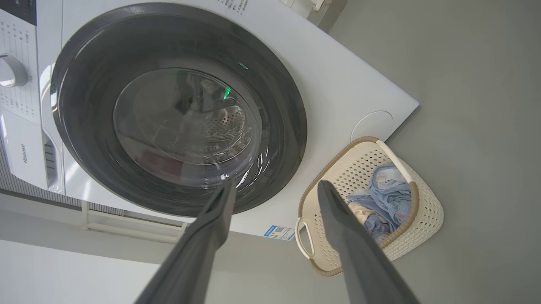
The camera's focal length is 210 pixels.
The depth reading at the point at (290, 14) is 332 mm.
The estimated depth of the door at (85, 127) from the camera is 369 mm.
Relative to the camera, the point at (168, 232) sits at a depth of 1662 mm.
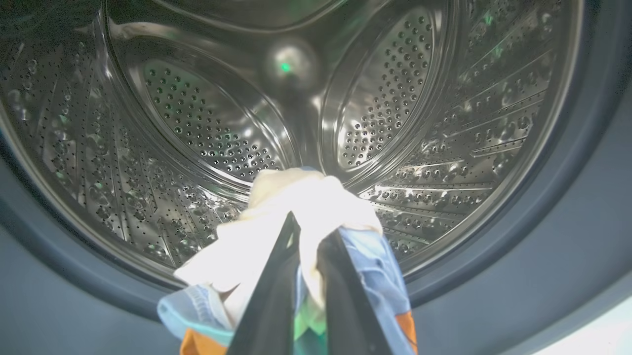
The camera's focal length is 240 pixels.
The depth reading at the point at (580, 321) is 114 mm.
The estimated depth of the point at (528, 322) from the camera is 134 mm.
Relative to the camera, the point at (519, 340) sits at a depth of 133 mm.
